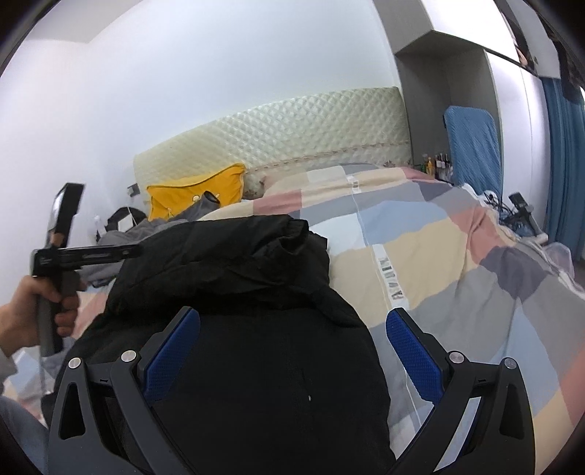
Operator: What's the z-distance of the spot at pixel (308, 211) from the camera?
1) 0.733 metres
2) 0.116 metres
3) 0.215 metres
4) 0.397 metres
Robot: 1)
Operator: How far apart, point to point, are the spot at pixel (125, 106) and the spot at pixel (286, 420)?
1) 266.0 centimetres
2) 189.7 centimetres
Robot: 2)
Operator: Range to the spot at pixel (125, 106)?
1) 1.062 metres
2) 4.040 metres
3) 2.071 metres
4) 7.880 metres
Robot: 1)
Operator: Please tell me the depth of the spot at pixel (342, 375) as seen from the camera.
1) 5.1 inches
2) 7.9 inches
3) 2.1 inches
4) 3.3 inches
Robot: 2)
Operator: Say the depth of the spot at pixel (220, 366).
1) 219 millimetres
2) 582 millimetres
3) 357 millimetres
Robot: 1)
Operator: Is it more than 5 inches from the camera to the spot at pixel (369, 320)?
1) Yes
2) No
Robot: 1)
